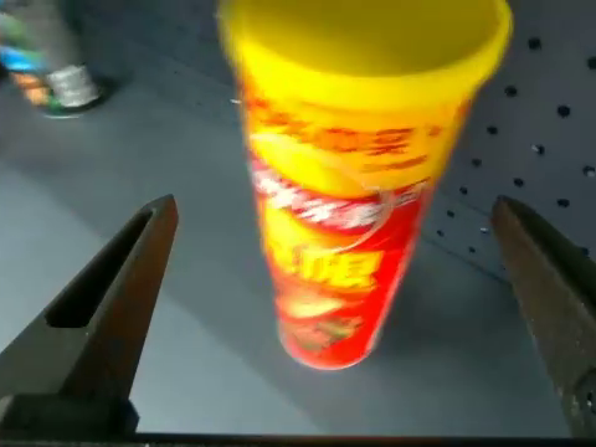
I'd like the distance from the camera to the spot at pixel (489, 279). 0.294 m
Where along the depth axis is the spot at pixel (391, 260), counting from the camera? 0.151 m
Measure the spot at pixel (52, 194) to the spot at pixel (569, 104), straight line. 0.368 m
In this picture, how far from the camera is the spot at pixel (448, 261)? 0.304 m
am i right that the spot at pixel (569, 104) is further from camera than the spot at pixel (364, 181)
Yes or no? yes
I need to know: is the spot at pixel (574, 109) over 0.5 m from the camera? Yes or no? no
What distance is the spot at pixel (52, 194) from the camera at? 0.343 m
